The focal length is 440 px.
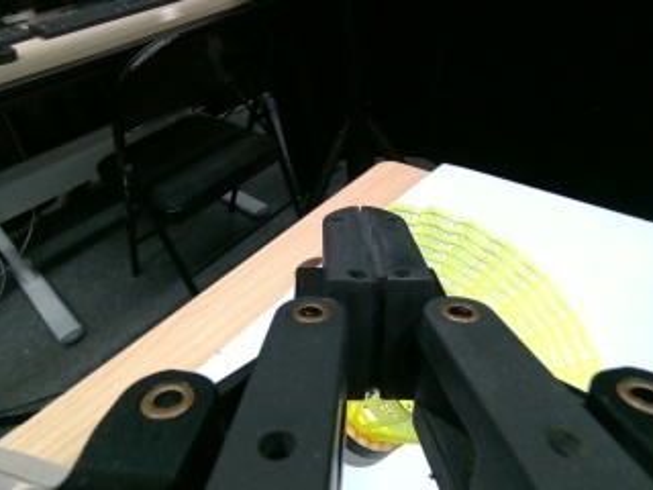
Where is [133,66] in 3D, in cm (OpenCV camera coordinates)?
(-35.6, -33.0, 81.8)

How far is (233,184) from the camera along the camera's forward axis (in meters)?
1.160

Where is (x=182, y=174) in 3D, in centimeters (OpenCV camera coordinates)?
(-36.6, -17.9, 113.1)

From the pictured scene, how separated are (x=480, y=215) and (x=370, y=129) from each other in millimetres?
1044

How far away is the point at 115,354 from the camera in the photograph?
1.264 meters

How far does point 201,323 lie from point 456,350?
0.433m

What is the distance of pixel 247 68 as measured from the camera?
1111 millimetres

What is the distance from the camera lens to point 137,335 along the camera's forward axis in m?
1.307

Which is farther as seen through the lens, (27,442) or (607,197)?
(607,197)

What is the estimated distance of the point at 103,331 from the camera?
1.333 meters

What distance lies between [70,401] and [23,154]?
54.27 inches

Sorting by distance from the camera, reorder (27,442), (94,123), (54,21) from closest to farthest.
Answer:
(27,442) < (54,21) < (94,123)

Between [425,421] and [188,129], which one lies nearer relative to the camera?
[425,421]

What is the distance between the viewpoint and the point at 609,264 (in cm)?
43.5

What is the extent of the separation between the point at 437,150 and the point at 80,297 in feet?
4.142

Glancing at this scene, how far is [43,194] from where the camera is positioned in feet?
4.742

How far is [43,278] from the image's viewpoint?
1.518 meters
